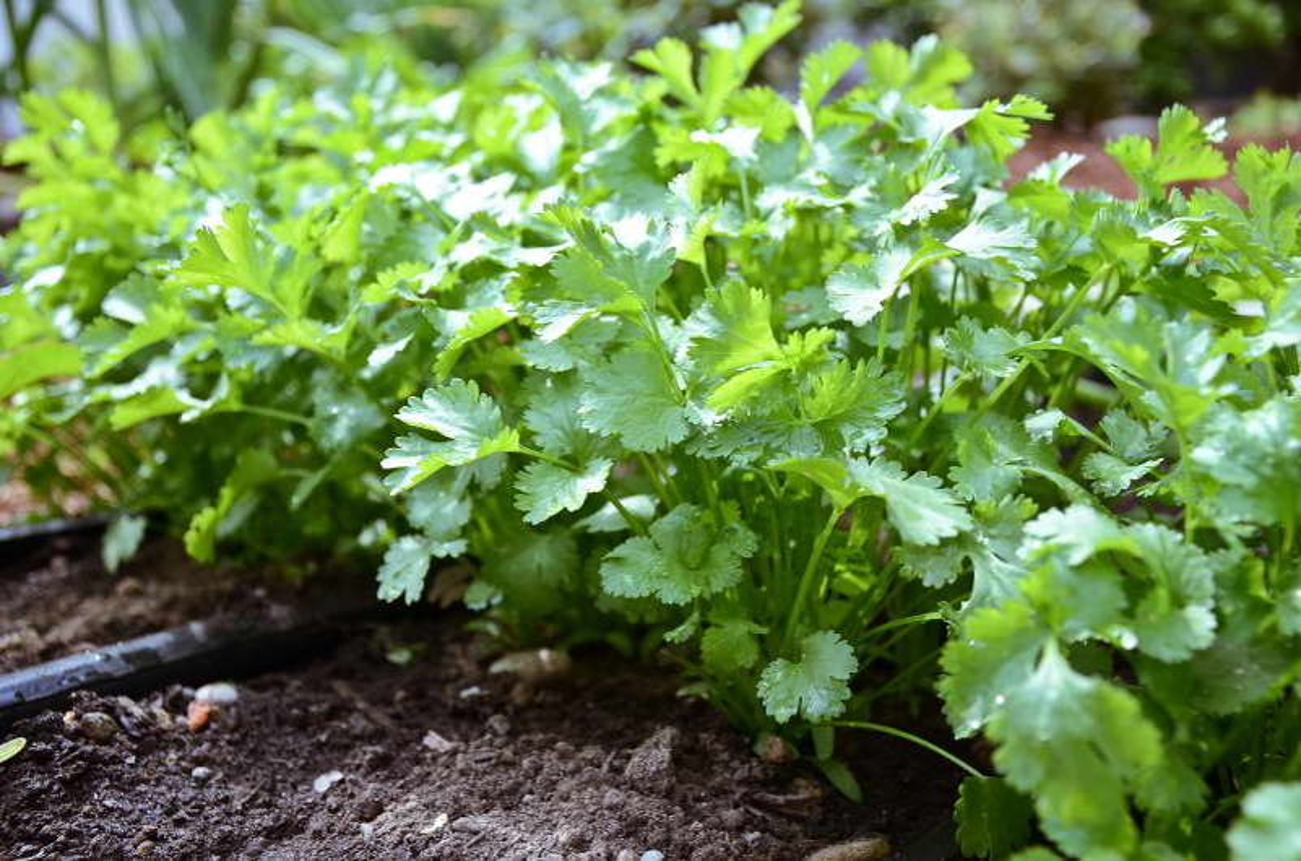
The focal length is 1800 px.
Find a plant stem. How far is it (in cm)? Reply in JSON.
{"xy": [910, 738], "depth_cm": 49.0}
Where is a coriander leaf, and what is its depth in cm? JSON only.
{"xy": [679, 558], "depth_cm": 49.2}
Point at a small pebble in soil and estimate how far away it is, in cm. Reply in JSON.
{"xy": [535, 665], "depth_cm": 60.3}
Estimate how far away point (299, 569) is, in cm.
69.7
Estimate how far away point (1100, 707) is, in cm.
40.0
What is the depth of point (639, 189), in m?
0.575
